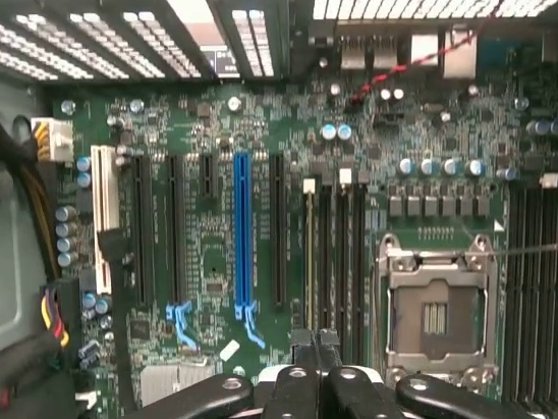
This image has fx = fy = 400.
distance between pixel (x=470, y=211) and pixel (x=334, y=378) (centimeters)	16.7
distance from pixel (x=363, y=252) to pixel (x=237, y=60) (centimeters)	12.9
depth reading for pixel (x=237, y=60) (centimeters)	20.3
pixel (x=363, y=252) depth from viewpoint (centimeters)	24.1
pixel (x=334, y=378) range from camera (centimeters)	10.6
sensor-to-pixel (x=425, y=51) distance (centimeters)	20.9
pixel (x=171, y=222) camera range (centimeters)	24.1
pixel (x=36, y=163) distance to camera (centimeters)	22.7
